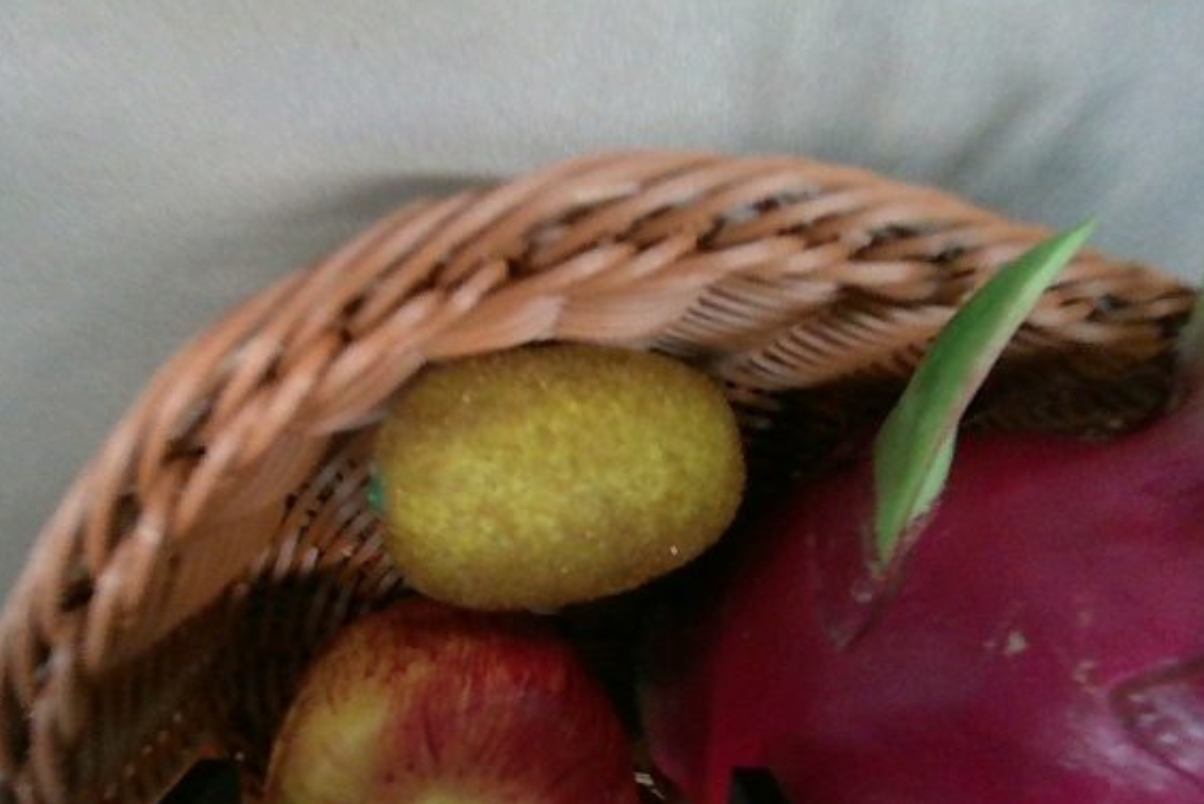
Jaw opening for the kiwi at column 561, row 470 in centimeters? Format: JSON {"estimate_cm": 4.4}
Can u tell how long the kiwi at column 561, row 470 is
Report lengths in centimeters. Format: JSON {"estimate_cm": 6.4}
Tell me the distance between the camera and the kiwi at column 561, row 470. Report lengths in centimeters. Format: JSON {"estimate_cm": 12.8}
